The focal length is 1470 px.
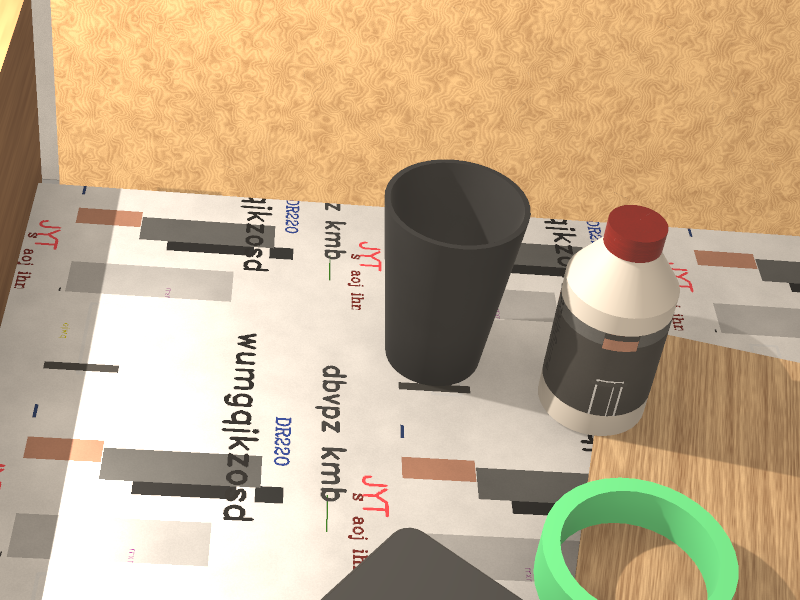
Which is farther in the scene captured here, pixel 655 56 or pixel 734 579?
pixel 655 56

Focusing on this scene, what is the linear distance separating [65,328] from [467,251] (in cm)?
23.2

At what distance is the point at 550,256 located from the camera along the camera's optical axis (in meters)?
0.894

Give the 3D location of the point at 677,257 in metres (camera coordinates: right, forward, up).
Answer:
(0.171, 0.907, 0.026)

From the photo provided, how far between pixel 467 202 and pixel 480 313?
0.212ft

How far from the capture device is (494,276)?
2.441 ft

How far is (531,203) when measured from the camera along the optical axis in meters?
1.151

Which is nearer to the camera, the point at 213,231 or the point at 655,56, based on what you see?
the point at 213,231

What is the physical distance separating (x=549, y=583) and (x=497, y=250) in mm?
164

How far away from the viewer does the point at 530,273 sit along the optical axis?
2.884 ft

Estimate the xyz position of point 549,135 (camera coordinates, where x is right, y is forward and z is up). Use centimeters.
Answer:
(11.3, 110.9, 12.4)

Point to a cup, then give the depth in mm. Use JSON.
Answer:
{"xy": [442, 277], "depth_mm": 735}

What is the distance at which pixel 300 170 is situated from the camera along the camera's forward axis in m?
1.124

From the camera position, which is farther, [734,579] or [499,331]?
[499,331]

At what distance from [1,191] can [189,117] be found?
332mm

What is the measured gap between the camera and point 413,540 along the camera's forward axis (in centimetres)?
70.0

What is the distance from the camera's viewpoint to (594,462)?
0.764 m

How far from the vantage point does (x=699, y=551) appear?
71.4 centimetres
